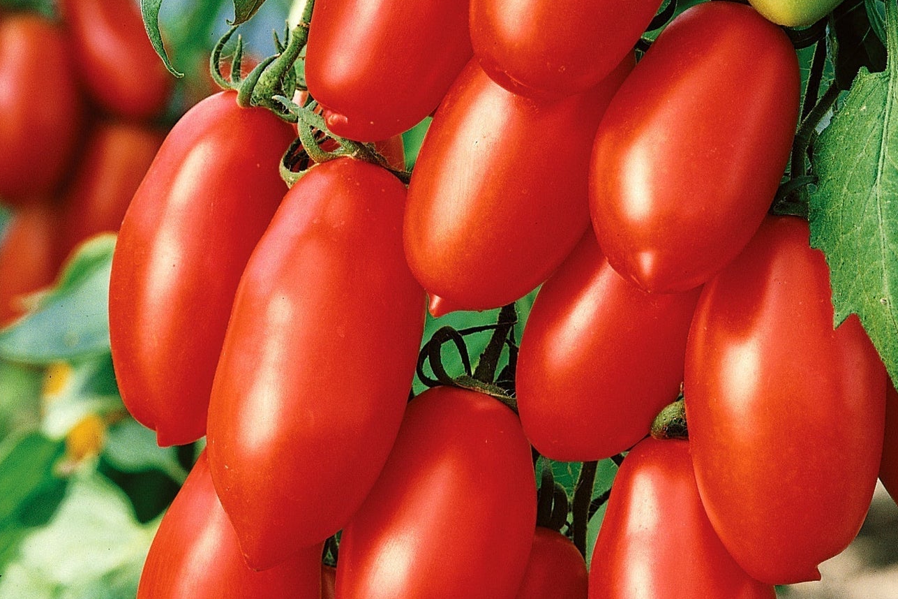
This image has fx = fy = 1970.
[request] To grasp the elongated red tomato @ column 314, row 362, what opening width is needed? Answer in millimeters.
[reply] 37 millimeters
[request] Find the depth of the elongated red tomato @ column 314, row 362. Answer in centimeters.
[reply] 38.5 centimeters
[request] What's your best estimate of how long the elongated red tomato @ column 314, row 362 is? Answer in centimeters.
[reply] 8.2 centimeters
